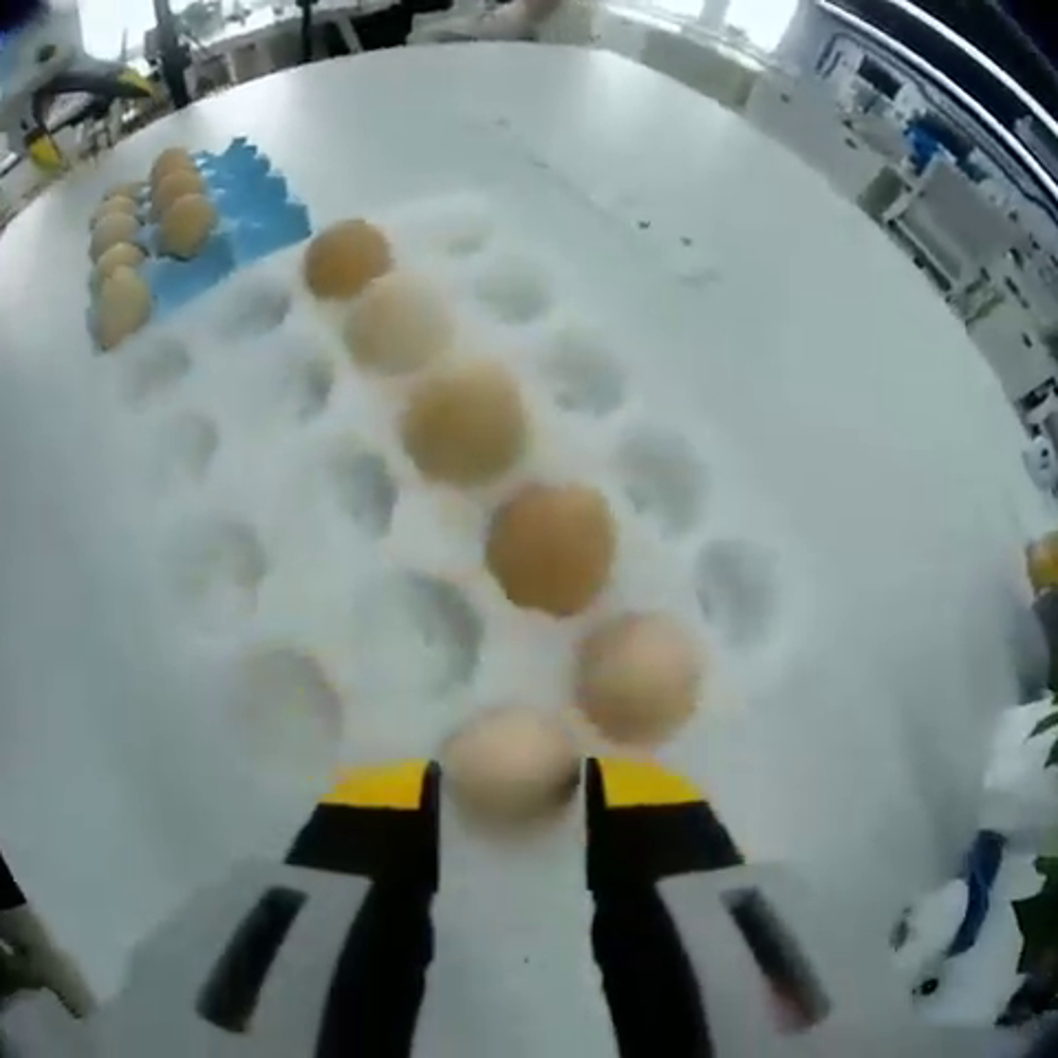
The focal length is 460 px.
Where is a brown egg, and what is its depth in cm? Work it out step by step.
Pixel: (554, 534)
Opposite edges: (552, 486), (552, 613)
Size in pixels = 613 - 486 = 127 px
Physical size: about 3.8 cm
Distance = focal length * physical size / size in pixels = 460 * 3.8 / 127 = 13.8 cm
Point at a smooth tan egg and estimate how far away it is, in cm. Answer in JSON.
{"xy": [347, 254], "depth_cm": 15.9}
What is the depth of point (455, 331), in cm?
16.9
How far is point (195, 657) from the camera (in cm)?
12.6
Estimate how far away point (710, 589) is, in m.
0.182
